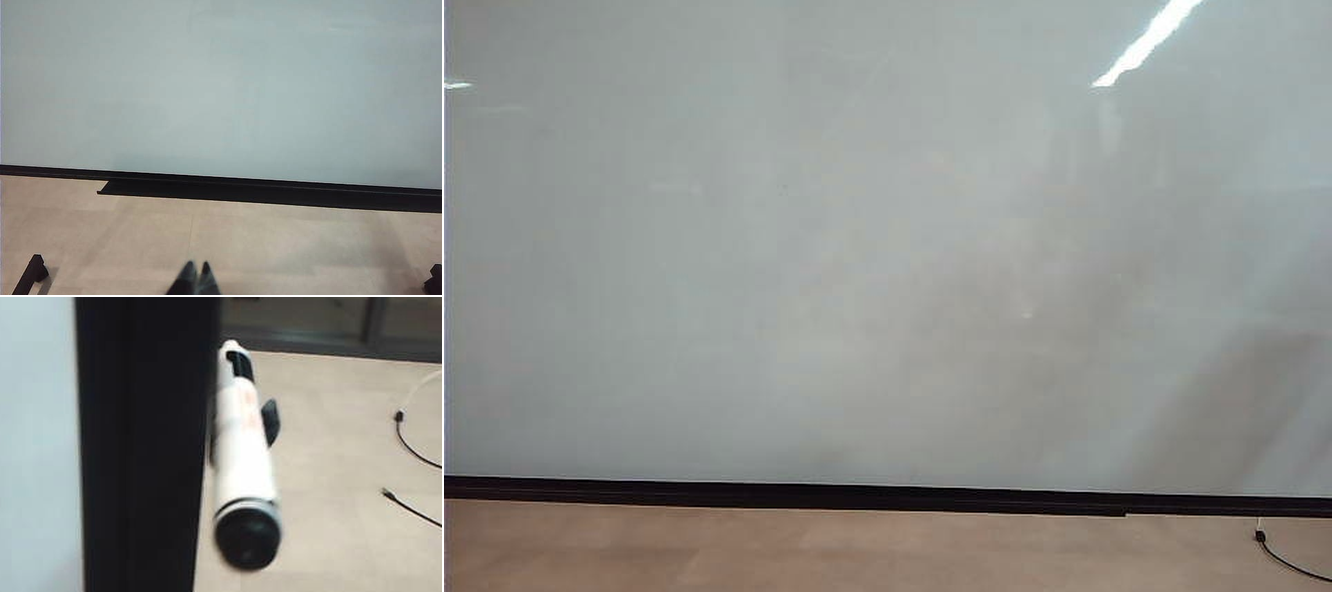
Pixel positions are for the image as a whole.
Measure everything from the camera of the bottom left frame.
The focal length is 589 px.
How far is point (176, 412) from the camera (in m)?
0.160
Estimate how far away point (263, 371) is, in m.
2.213
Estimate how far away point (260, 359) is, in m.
2.304
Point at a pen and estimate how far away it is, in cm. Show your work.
Position in the image: (242, 455)
Edges: (210, 456), (270, 455)
Apparent span = √((270 - 210)² + (456 - 455)²) = 60 px
Physical span ≈ 1.6 cm
Depth = focal length × physical span / apparent span = 589 × 1.6 / 60 = 15.7 cm
